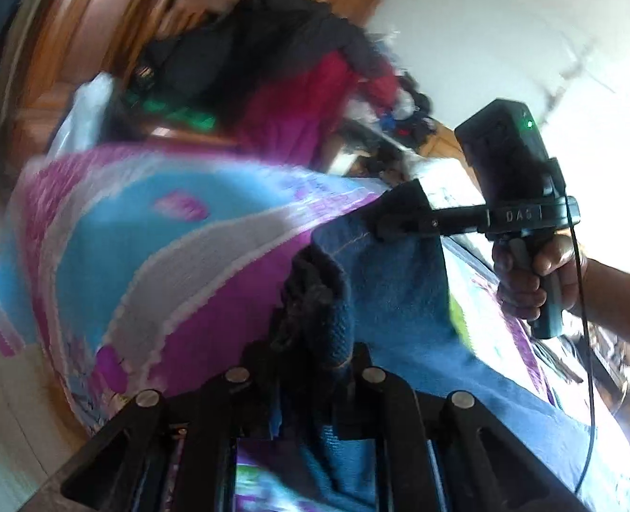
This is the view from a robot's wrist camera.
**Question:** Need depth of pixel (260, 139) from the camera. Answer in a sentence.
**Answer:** I'd say 897mm.

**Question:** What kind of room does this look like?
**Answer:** A cluttered bedroom

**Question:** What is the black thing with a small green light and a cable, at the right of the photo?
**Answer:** It is a hand-held gripper device marked DAS, held in a person's hand.

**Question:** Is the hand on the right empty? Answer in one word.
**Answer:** No

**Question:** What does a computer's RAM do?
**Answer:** It temporarily holds the data and programs that the computer is currently using.

